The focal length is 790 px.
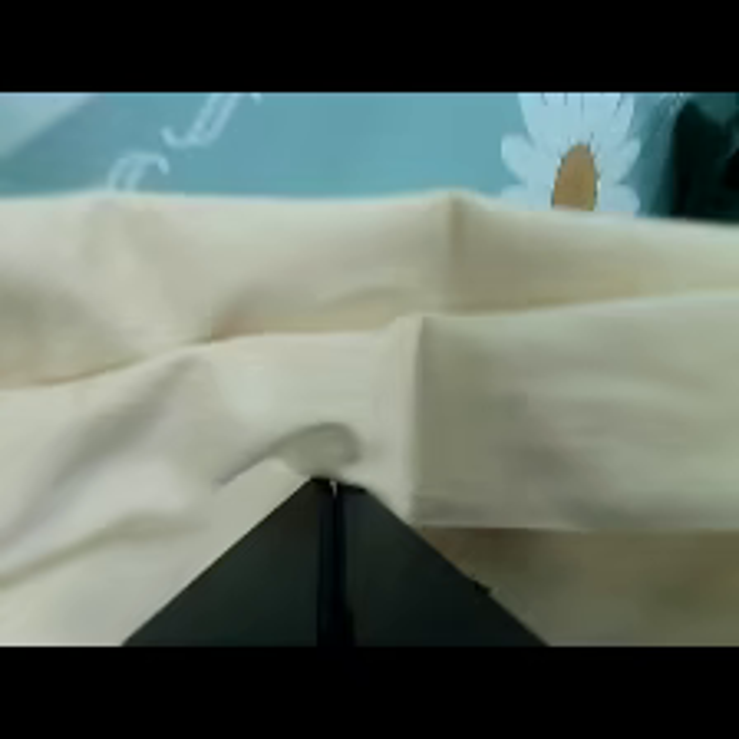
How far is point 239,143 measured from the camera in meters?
0.211

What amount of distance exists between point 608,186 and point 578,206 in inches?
1.08

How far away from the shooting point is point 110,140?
0.605ft

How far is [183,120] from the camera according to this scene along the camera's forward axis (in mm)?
197

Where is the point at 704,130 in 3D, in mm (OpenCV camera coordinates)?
(182, -128, 402)

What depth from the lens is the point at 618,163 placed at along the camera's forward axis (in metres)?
0.367

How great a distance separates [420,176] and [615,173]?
0.143 meters

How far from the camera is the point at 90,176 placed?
0.598ft

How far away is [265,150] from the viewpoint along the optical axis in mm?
218

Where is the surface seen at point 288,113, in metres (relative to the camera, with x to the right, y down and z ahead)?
(-0.016, -0.075, 0.222)

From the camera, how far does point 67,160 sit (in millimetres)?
178

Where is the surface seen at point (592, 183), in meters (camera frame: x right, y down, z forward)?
(0.110, -0.089, 0.353)

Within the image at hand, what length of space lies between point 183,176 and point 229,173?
1.5 centimetres

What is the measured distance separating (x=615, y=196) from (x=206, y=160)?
0.234m

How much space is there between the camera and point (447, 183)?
0.914 feet

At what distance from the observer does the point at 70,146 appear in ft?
0.583

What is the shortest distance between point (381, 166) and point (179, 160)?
3.02 inches
